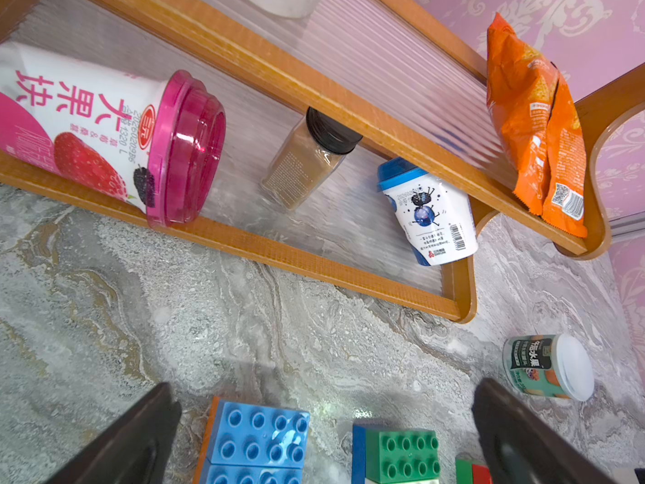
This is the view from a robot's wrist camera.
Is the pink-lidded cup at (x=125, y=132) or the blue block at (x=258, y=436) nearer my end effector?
blue block
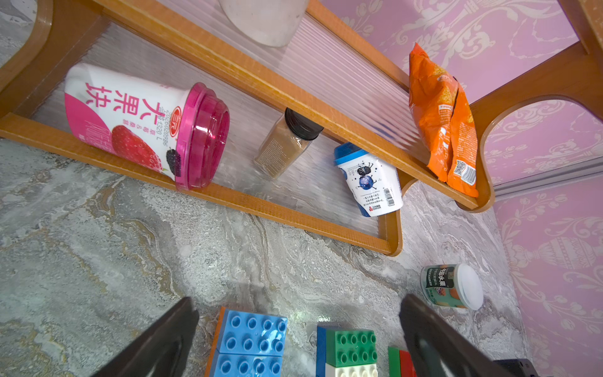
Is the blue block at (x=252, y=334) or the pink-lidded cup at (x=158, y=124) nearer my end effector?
blue block
